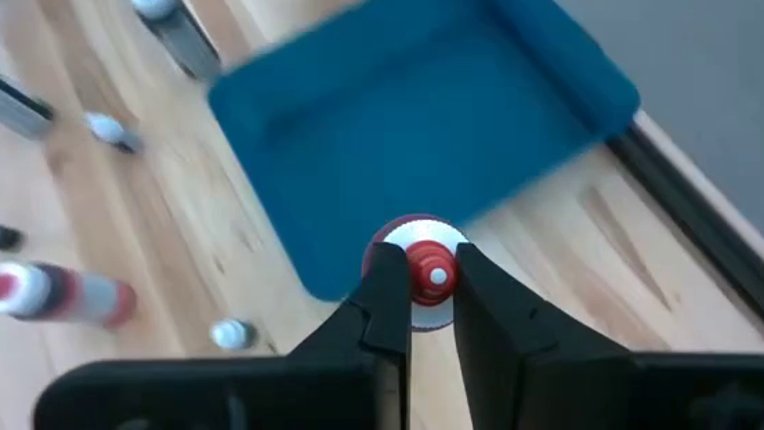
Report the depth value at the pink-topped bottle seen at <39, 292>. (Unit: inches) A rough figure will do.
10 in from the camera.
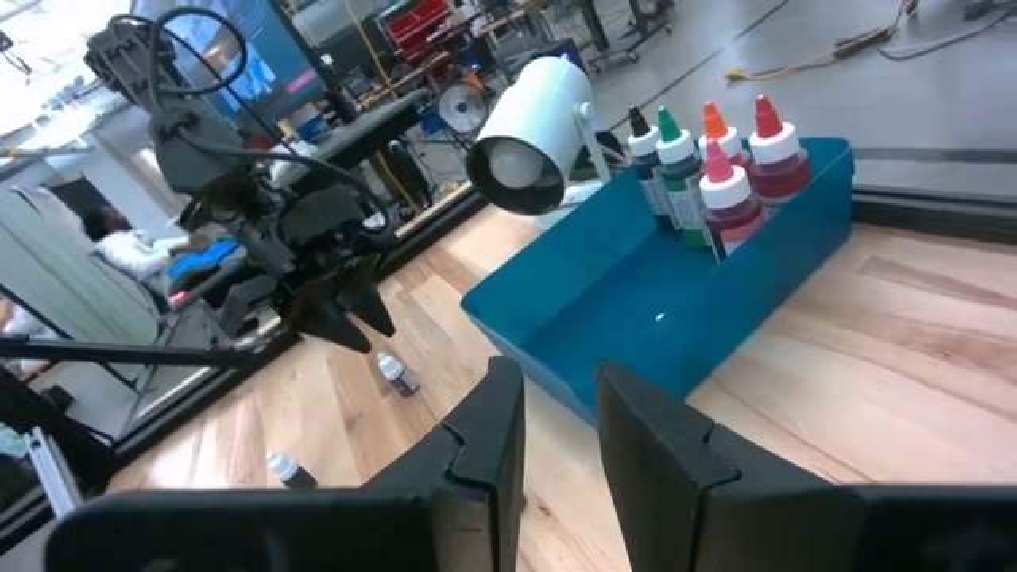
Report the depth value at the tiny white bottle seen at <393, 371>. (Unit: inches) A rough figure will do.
18 in from the camera.
